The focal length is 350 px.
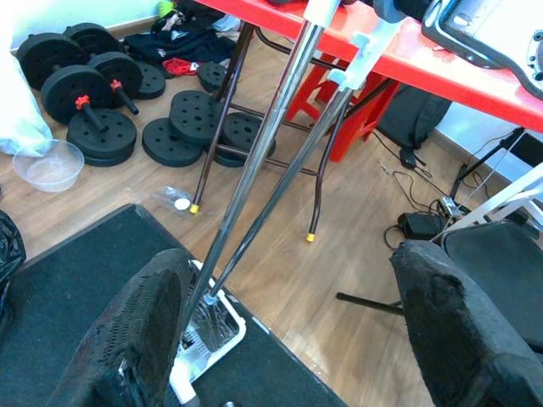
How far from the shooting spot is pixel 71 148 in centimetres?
95.7

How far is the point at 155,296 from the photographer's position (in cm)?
7.6

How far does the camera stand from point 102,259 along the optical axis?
848 mm

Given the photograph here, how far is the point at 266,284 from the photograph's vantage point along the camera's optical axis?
0.979 meters

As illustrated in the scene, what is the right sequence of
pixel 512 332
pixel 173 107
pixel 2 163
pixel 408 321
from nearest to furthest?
pixel 512 332
pixel 408 321
pixel 2 163
pixel 173 107

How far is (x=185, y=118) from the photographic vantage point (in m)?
1.142

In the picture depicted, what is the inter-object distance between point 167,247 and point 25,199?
373 mm

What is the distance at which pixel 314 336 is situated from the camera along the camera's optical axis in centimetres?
94.1

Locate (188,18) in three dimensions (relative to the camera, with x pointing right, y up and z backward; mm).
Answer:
(-346, 751, -1397)

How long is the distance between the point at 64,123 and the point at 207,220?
505mm

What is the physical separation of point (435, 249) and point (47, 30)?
1.363 meters

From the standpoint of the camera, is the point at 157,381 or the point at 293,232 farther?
the point at 293,232

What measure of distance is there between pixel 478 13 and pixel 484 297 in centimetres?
17.2

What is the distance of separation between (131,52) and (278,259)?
0.968 m

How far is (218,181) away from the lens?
1.120 m

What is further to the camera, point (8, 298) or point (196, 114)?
point (196, 114)

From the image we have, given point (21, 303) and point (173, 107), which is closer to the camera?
point (21, 303)

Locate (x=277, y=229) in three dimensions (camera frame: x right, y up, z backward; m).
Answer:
(0.011, -0.088, -1.104)

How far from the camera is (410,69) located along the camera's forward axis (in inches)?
20.31

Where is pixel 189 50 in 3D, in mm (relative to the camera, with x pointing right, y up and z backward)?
(-341, 618, -1394)

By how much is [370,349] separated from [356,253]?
12.20 inches

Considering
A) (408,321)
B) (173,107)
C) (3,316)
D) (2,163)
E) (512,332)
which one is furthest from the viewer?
(173,107)

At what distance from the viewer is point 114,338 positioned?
0.064 meters
